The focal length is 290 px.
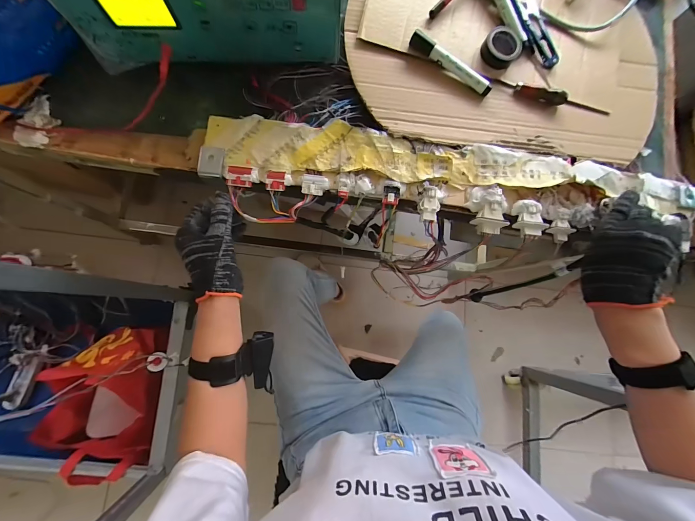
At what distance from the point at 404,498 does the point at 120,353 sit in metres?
0.841

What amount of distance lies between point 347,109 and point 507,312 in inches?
35.09

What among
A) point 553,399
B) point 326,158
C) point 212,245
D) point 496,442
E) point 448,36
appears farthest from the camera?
point 496,442

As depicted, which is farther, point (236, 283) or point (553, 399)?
point (553, 399)

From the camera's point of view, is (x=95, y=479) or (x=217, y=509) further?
(x=95, y=479)

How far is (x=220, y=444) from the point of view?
0.347m

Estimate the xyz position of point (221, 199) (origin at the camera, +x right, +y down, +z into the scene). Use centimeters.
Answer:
(-15.4, -7.5, 36.1)

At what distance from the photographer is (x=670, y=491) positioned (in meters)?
0.279

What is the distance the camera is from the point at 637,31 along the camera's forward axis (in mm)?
452

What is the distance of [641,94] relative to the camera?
1.472 ft

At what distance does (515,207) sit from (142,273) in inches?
45.47

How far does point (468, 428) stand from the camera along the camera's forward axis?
53.7cm

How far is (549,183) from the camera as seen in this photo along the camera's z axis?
389 millimetres

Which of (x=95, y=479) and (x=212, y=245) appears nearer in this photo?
(x=212, y=245)

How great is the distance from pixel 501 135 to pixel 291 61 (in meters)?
0.315

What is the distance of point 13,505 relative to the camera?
3.305 ft

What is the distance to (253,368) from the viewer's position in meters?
0.386

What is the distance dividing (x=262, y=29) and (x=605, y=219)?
48.2 centimetres

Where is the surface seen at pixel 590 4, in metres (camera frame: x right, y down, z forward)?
(0.386, -0.406, 0.468)

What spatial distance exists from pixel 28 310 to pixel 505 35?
140.9 centimetres

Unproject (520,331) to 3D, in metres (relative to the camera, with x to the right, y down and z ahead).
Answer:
(0.581, 0.238, 0.987)

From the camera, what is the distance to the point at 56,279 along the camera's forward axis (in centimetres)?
37.2

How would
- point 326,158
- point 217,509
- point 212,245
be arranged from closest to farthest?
point 217,509
point 212,245
point 326,158
